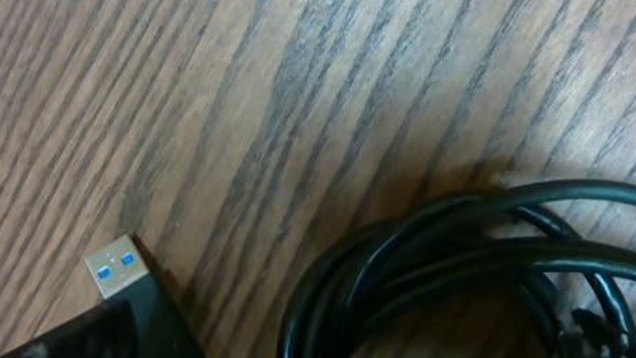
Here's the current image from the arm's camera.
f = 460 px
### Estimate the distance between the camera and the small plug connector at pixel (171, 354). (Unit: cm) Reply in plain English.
The picture puts the small plug connector at pixel (171, 354) at a depth of 11.1 cm.

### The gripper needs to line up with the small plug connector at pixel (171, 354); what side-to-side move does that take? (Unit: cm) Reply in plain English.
The off-center distance of the small plug connector at pixel (171, 354) from the gripper centerline is 4.4 cm to the left.

